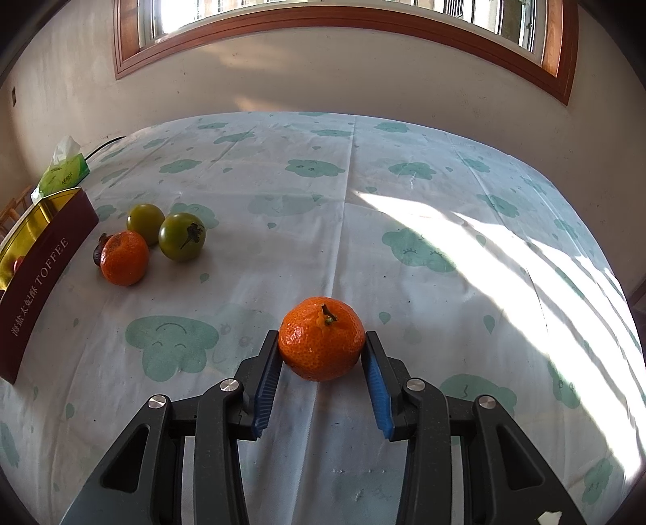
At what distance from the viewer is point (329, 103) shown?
0.557 meters

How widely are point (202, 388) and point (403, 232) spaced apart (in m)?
0.180

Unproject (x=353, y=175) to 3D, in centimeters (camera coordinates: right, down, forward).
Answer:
(3.5, -10.7, 25.2)

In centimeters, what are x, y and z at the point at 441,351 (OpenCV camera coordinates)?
(7.1, 4.5, 12.9)

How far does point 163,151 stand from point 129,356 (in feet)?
1.192

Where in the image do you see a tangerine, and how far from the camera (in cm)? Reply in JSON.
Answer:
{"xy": [321, 343], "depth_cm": 9.7}

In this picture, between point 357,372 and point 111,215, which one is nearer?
point 357,372

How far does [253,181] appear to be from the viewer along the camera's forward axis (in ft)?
0.782

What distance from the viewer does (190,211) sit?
0.207 m

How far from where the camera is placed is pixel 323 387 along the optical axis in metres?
0.117

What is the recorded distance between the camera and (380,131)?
363 mm

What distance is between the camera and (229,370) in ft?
0.394

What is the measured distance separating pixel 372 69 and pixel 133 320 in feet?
2.273

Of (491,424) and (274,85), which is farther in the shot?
(274,85)

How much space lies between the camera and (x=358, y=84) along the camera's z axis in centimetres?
50.1

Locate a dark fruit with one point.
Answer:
[97, 250]

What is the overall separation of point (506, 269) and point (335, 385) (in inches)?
6.80

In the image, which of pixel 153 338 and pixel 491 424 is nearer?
pixel 491 424

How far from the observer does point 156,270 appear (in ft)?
0.530
